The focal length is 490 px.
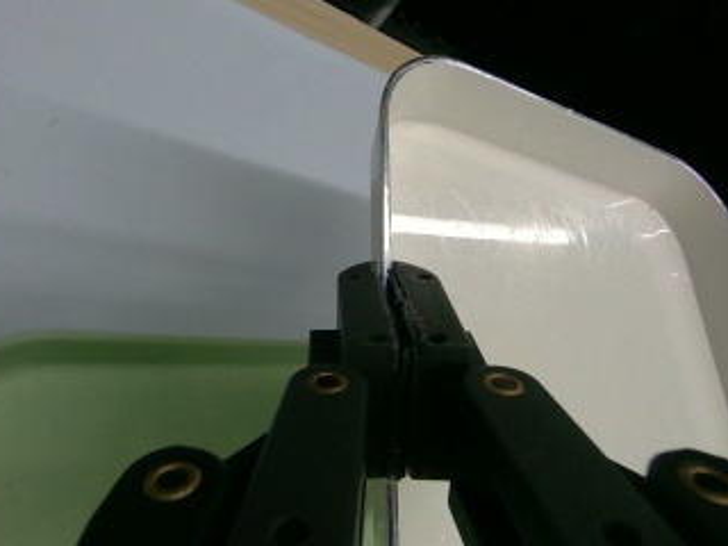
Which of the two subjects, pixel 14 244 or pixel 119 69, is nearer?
pixel 14 244

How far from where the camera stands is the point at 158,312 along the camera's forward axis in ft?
0.616

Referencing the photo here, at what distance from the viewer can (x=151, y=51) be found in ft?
0.816

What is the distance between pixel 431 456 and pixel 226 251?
0.167 m

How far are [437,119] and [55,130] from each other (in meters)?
0.154

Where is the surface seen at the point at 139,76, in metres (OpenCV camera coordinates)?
(-0.111, -0.097, 0.236)

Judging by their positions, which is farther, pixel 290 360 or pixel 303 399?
pixel 290 360

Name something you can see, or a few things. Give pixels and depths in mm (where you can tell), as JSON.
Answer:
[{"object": "green tray", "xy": [87, 410], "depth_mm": 153}, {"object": "dish", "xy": [588, 296]}]

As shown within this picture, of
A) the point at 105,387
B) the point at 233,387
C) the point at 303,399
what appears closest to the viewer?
the point at 303,399

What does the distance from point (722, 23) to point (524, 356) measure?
1.456 meters

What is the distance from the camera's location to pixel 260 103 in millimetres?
283

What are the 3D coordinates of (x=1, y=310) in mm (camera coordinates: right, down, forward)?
(-119, 12, 155)

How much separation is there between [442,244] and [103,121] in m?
0.164

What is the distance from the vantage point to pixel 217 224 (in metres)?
0.225

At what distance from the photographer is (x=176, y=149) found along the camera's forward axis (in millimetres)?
230

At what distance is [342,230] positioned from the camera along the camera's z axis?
0.908 feet

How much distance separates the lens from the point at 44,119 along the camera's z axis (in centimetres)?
19.4

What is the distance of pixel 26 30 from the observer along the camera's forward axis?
8.20 inches
